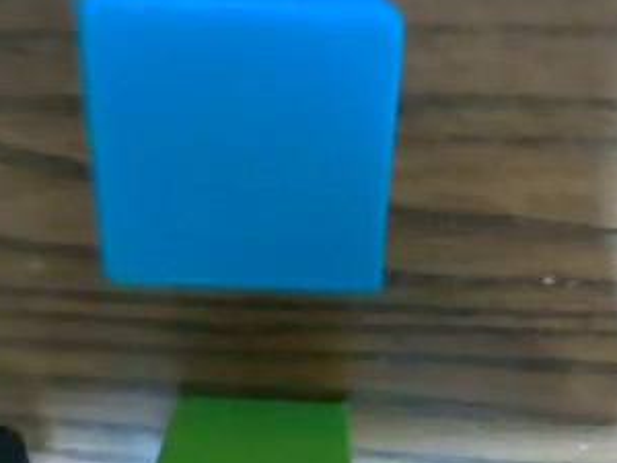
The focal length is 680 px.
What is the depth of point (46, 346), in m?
0.098
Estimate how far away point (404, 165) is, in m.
0.087
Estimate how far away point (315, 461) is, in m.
0.091
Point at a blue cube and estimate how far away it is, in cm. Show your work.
Location: (243, 66)
Edges: (88, 127), (394, 139)
Size in pixels = √((394 - 88)² + (139 - 127)²) = 306 px
Actual size ≈ 2.6 cm
Distance = focal length · actual size / size in pixels = 680 · 2.6 / 306 = 5.8 cm
